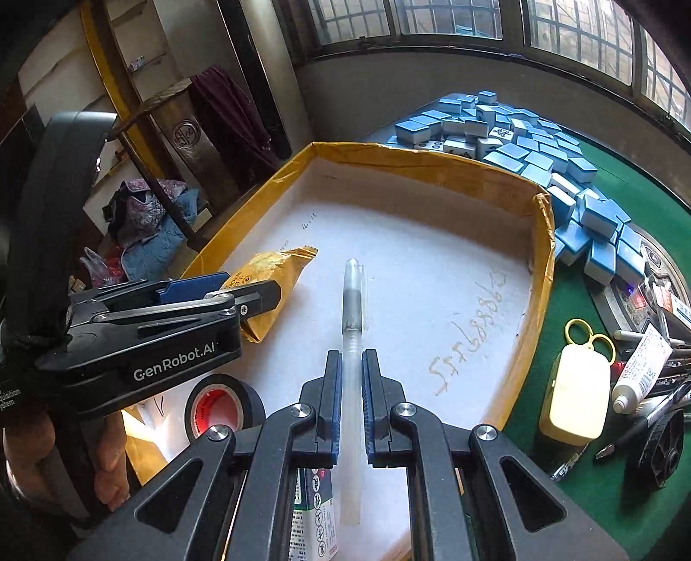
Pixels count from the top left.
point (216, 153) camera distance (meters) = 0.739
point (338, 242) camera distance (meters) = 0.211
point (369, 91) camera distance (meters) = 1.201
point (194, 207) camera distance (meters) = 1.248
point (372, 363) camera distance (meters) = 0.106
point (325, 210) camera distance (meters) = 0.235
